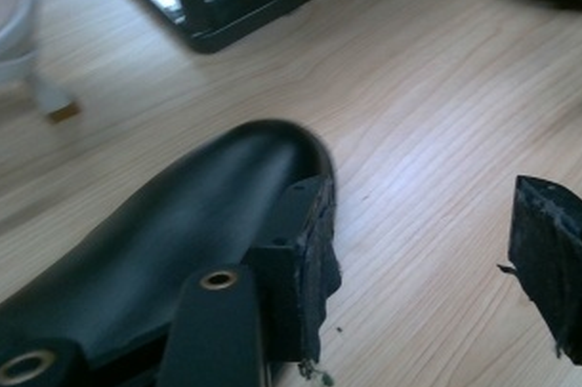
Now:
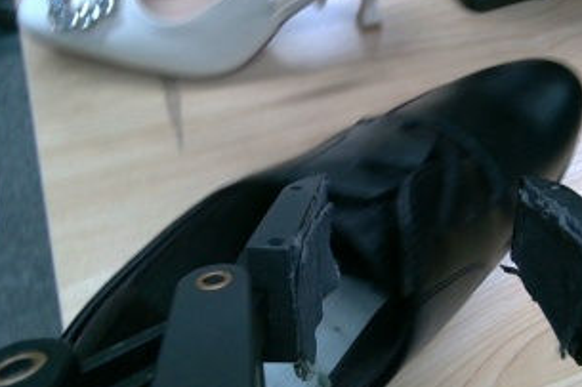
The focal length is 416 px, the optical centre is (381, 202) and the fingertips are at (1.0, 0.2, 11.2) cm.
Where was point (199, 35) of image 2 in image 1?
out of view
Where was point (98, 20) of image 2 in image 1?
out of view
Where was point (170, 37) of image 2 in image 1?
out of view
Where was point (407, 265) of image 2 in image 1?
out of view
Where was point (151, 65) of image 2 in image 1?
out of view
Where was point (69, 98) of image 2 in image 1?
out of view
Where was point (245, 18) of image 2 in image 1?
out of view
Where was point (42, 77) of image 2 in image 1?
out of view
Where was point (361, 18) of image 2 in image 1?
[40, 106]
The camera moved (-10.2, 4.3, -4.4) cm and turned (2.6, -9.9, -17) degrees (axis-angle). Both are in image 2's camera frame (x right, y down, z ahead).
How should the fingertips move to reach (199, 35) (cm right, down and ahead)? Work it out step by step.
Match in image 1: out of view, so can't triangulate
Depth by eye ≈ 23.1 cm
Right of the camera ≈ -10.2 cm
Down from the camera ≈ -9.4 cm
Offset = (right, down, depth) - fingertips = (-10.2, -9.4, 23.1) - (1.0, 0.2, 11.2) = (-11.2, -9.6, 11.9) cm
Between the fingers? no
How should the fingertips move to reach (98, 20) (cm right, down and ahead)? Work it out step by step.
Match in image 1: out of view, so can't triangulate
Depth by eye ≈ 22.4 cm
Right of the camera ≈ -15.5 cm
Down from the camera ≈ -10.0 cm
Offset = (right, down, depth) - fingertips = (-15.5, -10.0, 22.4) - (1.0, 0.2, 11.2) = (-16.5, -10.2, 11.2) cm
Between the fingers? no
